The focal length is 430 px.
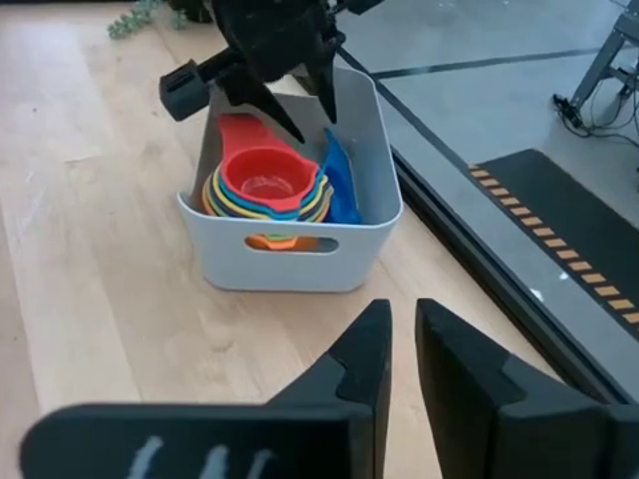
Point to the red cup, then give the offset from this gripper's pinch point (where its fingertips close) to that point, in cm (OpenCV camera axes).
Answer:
[262, 173], offset (-6.0, -6.6, 20.5)

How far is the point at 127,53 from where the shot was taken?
1.647ft

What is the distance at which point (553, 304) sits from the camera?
4.495 feet

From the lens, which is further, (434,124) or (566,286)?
(434,124)

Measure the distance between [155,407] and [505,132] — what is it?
2284mm

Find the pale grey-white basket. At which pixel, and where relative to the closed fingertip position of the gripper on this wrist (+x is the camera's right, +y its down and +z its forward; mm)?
[298,253], offset (-33, -10, 173)

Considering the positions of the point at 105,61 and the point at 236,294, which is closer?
the point at 236,294

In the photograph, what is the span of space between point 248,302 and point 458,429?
24.7 cm

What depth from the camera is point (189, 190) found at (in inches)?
14.67

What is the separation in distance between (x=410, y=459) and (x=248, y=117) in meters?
0.265

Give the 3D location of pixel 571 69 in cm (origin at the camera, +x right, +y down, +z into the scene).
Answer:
(164.5, -110.9, 266.7)

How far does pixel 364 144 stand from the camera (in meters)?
0.377

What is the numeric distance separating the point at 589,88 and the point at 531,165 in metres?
0.754

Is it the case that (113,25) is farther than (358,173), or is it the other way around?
(113,25)

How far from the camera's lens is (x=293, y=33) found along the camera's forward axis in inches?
10.37

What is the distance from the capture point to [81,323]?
0.283 metres

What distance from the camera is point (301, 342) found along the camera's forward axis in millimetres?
291

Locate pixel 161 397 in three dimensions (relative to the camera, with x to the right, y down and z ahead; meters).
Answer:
(-0.091, 0.092, 0.258)

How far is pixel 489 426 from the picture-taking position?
0.058 metres
